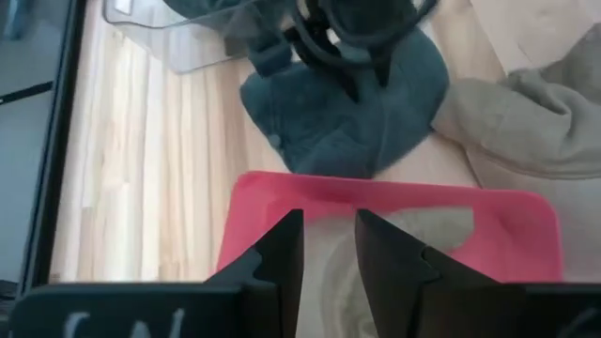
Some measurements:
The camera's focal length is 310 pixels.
For reaching the soft khaki fabric hat @ <522, 121>, does the pink tray @ <512, 248> go up or down in the picture?
Up
From the gripper, is the soft khaki fabric hat @ <522, 121> toward the right or left edge of the image?
Right
Should the robot shift its gripper right or left to make more space between the gripper and the pink tray @ <512, 248>?
Left
